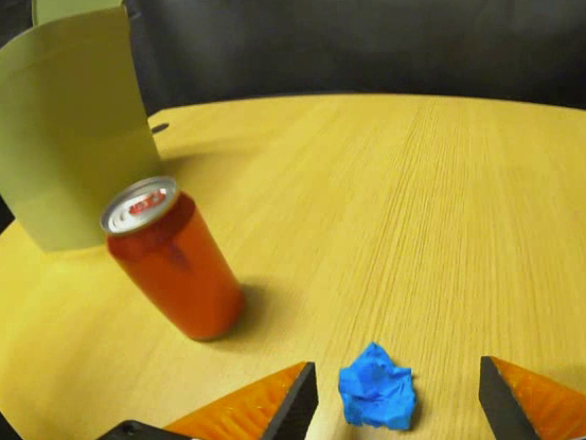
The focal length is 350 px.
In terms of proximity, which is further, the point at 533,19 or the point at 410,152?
the point at 533,19

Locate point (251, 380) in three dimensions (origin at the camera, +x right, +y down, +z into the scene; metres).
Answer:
(-0.032, 0.111, 0.197)

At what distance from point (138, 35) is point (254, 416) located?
3.532ft

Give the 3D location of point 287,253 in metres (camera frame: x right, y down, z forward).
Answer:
(-0.005, 0.031, 0.285)

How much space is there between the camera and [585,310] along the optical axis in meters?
0.17

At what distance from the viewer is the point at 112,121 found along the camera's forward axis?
13.90 inches

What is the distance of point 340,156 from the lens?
410 millimetres

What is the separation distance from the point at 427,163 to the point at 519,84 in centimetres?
44.3

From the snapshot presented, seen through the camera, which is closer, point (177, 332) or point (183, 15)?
point (177, 332)

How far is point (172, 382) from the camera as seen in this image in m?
0.21

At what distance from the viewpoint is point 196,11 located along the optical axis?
0.71 metres

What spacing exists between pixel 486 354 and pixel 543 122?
445 millimetres

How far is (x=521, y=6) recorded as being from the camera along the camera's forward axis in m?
0.45

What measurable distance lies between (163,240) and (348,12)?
68.5 centimetres

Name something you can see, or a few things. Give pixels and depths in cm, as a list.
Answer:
- blue crumpled paper (376, 388): 16.2 cm

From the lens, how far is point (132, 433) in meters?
0.08

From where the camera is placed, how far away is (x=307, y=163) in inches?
16.18

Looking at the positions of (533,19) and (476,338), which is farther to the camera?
(533,19)
